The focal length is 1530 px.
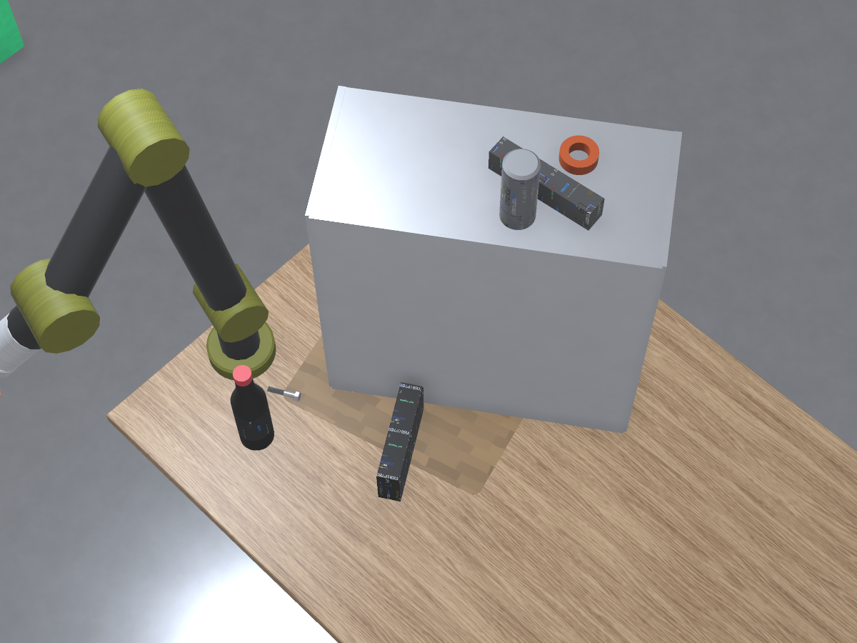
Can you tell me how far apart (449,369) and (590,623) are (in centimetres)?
47.6

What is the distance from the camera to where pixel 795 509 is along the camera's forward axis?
2.579m

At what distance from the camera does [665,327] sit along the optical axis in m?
2.754

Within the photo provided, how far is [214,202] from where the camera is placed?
12.935 feet

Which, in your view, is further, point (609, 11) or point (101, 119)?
point (609, 11)

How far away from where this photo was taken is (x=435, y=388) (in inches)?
103.41

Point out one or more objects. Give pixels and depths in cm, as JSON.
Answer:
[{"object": "bottle", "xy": [251, 411], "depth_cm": 251.5}]

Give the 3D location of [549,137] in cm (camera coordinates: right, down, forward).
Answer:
(18.2, -27.6, 229.1)

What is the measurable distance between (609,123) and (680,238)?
162.0 centimetres

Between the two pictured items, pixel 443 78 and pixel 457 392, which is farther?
pixel 443 78

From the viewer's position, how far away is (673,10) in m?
4.247

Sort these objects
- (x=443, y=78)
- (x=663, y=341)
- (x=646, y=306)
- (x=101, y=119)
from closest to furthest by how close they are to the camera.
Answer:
(x=101, y=119)
(x=646, y=306)
(x=663, y=341)
(x=443, y=78)

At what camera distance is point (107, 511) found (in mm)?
3522

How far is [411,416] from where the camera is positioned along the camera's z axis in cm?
257.3

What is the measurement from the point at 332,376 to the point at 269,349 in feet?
0.428

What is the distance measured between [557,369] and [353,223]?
18.70 inches

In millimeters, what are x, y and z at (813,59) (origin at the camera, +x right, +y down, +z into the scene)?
(1049, -713, 4158)

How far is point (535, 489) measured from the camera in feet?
8.534
